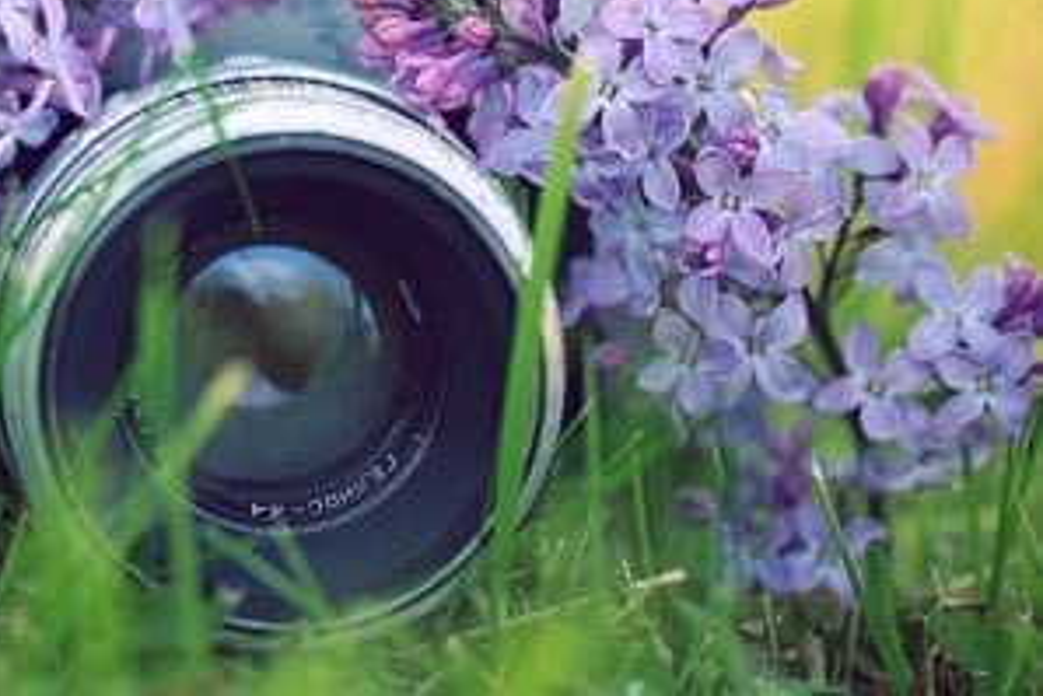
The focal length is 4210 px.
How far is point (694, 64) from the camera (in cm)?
45.9
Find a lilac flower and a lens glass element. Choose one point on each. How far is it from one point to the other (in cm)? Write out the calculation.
Lilac flower: pixel (687, 361), depth ≈ 46.6 cm
Lens glass element: pixel (285, 361), depth ≈ 45.8 cm
Difference across the image ≈ 4.5 cm
Depth difference = 46.6 - 45.8 = 0.8 cm
Distance = sqrt(difference across the image^2 + depth difference^2) = sqrt(4.5^2 + 0.8^2) = 4.6 cm
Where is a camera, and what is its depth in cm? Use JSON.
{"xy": [218, 239], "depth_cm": 45.8}
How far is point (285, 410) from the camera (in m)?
0.460
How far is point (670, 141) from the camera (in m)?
0.460
